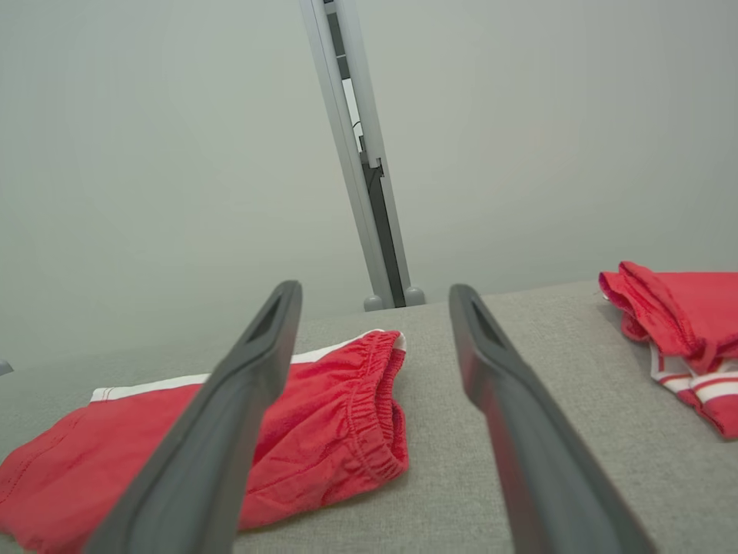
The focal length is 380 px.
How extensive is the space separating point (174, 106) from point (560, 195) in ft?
2.293

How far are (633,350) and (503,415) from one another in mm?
275

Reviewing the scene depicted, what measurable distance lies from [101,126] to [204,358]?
55.2cm

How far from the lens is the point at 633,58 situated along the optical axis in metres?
0.553

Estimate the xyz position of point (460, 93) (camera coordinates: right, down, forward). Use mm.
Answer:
(149, -300, 605)

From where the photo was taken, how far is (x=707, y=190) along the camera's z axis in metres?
0.614

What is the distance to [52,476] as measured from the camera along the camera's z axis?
0.833 ft

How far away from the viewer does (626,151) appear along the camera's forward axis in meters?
0.607

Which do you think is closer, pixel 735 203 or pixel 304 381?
pixel 304 381

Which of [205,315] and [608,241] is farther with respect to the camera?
[205,315]

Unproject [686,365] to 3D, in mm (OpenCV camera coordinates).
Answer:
(210, 59, 239)

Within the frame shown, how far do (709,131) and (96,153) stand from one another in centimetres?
108.7

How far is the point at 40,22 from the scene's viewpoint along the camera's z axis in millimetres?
634

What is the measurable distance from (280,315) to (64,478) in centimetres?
27.2

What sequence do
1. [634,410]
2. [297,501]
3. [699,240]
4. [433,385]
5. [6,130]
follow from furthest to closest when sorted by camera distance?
[6,130] > [699,240] > [433,385] > [634,410] > [297,501]

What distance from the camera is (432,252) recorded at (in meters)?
0.721

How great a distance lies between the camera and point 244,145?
0.678m

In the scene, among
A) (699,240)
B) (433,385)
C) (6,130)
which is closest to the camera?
(433,385)

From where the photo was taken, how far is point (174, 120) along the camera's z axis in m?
0.675

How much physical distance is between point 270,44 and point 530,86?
426 mm

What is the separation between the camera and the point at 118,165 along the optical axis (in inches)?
28.38

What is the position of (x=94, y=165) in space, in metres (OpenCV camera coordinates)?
(-0.531, -0.215, 0.727)
